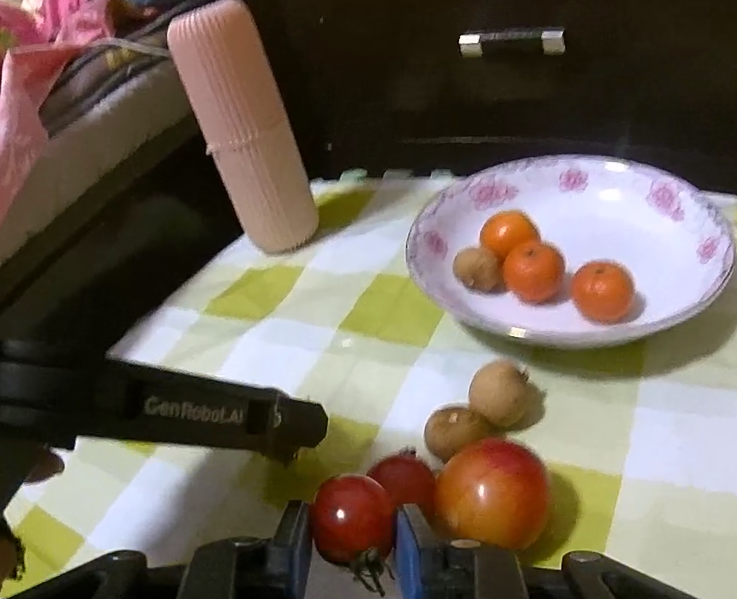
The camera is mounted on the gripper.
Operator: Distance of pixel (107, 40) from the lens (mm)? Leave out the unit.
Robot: 448
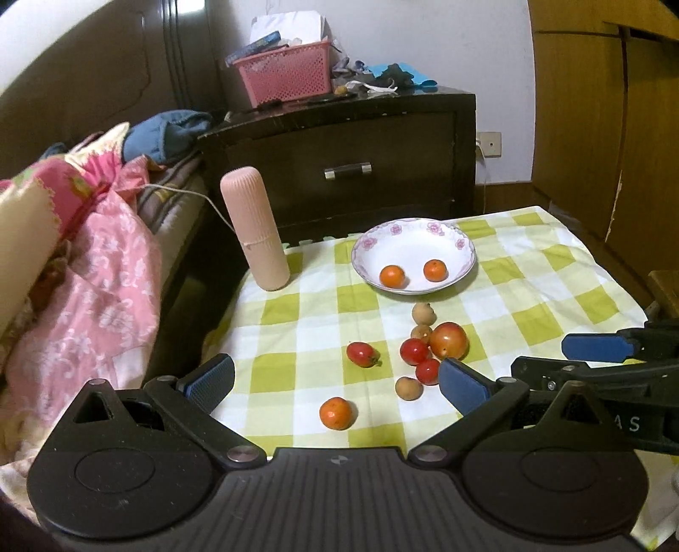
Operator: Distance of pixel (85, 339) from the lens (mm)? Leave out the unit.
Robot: 225
